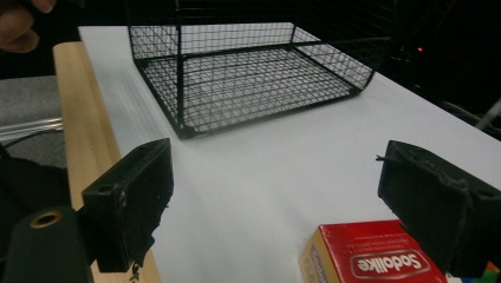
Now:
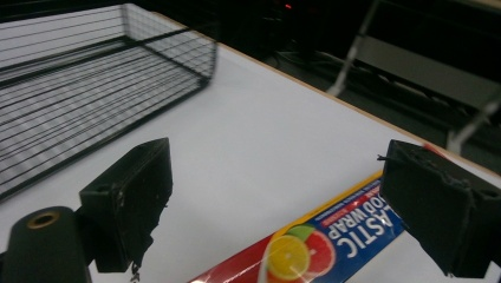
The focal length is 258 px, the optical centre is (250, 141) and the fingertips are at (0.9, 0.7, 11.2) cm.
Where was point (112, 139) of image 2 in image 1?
[269, 119]
